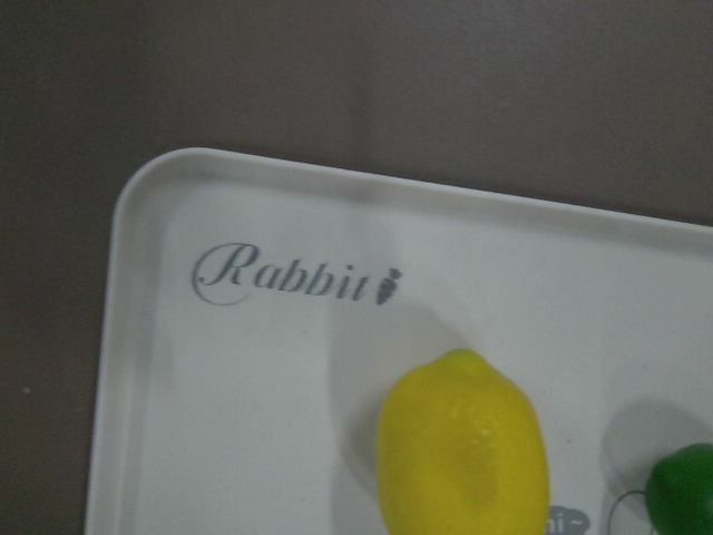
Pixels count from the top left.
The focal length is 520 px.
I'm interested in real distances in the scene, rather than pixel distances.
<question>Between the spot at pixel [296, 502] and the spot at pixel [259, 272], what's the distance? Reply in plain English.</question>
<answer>It's about 10.0 centimetres.</answer>
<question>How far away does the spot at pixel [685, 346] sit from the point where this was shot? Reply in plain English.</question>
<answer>Estimated at 23.5 centimetres.</answer>
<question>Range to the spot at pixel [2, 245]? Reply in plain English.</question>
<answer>Roughly 21.3 centimetres.</answer>
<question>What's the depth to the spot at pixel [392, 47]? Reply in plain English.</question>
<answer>The spot at pixel [392, 47] sits about 22.1 centimetres away.</answer>
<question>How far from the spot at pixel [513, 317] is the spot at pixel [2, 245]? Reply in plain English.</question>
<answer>Roughly 21.7 centimetres.</answer>
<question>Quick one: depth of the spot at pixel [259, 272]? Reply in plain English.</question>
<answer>Depth: 21.9 centimetres.</answer>
